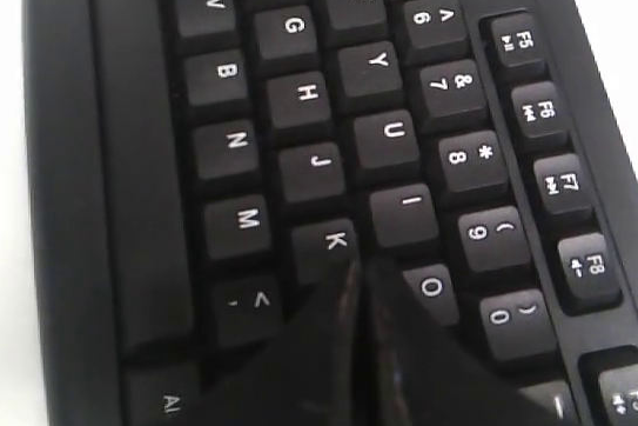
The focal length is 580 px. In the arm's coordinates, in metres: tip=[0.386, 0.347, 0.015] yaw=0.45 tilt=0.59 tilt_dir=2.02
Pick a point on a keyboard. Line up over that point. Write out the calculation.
Keyboard: at (275, 111)
Spot straight below the gripper: (361, 329)
Gap right in the image ≈ -0.022 m
Gap up in the image ≈ 0.051 m
Image right, in the arm's axes = (cos(yaw), sin(yaw)) = (cos(0.45), sin(0.45)) = (0.900, 0.435)
Image up, in the arm's axes = (-sin(yaw), cos(yaw)) = (-0.435, 0.900)
Move = gap right × image right + gap up × image up = -0.022 × (0.900, 0.435) + 0.051 × (-0.435, 0.900) = (-0.042, 0.036) m
New position = tip + move = (0.386, 0.347) + (-0.042, 0.036) = (0.344, 0.383) m
Length of the move = √((-0.042)² + 0.036²) = 0.055 m
Lined up before moving (within 0.02 m)? 0.055 ≥ 0.02, so no
